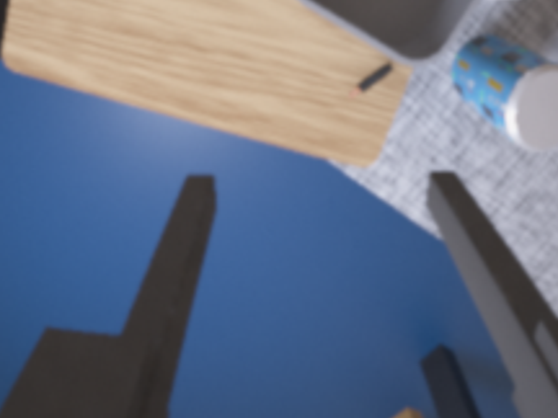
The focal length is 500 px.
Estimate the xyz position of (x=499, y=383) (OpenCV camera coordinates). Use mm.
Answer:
(979, 825, 2038)

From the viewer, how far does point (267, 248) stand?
161.3 cm

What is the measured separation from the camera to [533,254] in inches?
20.49

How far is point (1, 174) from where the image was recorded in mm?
1466

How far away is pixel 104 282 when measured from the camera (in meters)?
1.676

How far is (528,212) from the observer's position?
492mm

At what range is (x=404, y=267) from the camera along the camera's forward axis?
1.670 metres

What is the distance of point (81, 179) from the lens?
1478 millimetres

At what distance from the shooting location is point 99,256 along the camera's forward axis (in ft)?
5.321
